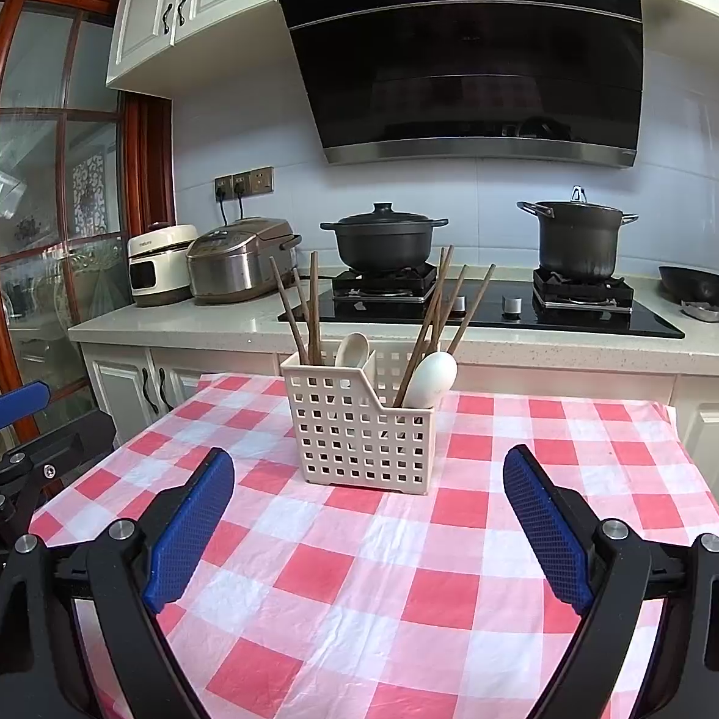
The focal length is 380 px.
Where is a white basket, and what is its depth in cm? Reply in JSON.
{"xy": [358, 441], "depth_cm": 37.4}
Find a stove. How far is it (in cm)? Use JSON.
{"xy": [548, 303], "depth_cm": 71.6}
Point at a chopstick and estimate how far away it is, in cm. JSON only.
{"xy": [300, 344], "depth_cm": 40.0}
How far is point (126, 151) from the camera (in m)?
1.124
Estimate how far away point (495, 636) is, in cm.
21.4
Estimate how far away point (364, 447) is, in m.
0.378
